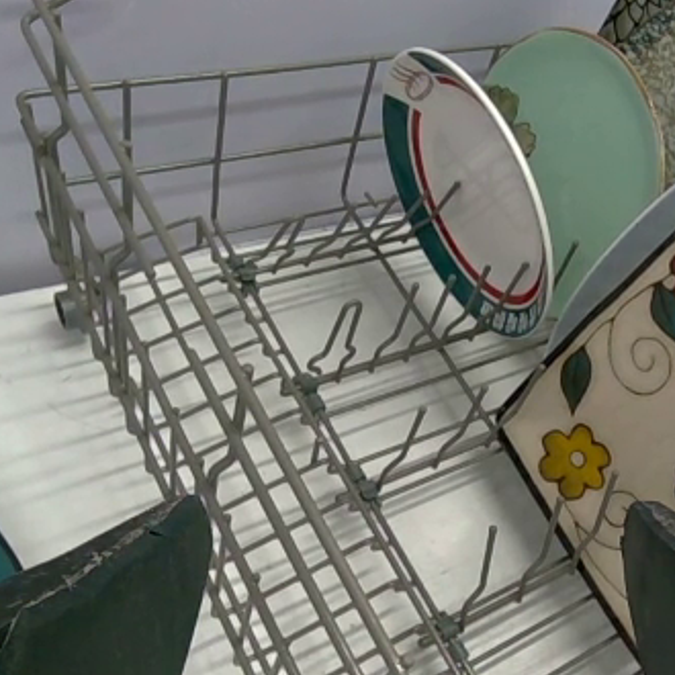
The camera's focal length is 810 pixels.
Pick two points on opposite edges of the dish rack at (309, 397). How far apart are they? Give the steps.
Real size ≈ 25.6 cm
Edge pixels: (148, 468), (487, 319)
Size in the image = √((487 − 148)² + (468 − 319)²) = 370 px
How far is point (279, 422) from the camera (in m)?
0.533
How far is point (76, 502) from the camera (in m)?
0.490
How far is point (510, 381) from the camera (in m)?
0.609
